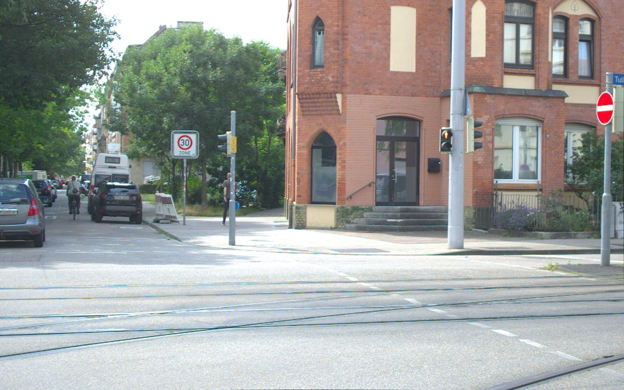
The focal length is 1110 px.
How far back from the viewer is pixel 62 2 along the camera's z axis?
129ft

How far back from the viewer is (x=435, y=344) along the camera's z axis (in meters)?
10.5

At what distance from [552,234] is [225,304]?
18150mm

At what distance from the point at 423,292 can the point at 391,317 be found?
3.04m

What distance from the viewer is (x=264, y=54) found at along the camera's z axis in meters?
55.9

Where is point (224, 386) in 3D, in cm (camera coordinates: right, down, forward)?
(-63, 142, 812)

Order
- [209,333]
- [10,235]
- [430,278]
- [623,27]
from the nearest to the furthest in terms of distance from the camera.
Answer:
1. [209,333]
2. [430,278]
3. [10,235]
4. [623,27]

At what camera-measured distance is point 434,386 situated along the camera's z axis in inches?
326

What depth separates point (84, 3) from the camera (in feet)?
137

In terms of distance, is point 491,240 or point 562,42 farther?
point 562,42

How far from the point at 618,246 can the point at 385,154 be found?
865cm

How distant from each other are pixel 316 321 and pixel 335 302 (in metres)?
1.98

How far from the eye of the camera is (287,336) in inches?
425

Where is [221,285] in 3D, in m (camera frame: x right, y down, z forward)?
(-1.30, 1.36, 16.26)

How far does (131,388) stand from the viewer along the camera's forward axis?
8.01m

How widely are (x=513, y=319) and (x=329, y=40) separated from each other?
76.0 ft

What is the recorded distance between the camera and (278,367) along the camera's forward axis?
9028mm

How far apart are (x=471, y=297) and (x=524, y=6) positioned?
21206mm

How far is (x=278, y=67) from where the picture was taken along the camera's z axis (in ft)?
213

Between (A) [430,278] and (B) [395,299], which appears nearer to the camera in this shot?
(B) [395,299]

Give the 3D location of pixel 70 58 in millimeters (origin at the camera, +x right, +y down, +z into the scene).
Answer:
(-9046, -4986, 41984)

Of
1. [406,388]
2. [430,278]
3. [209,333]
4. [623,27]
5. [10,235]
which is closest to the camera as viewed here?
[406,388]

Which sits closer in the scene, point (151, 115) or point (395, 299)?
point (395, 299)
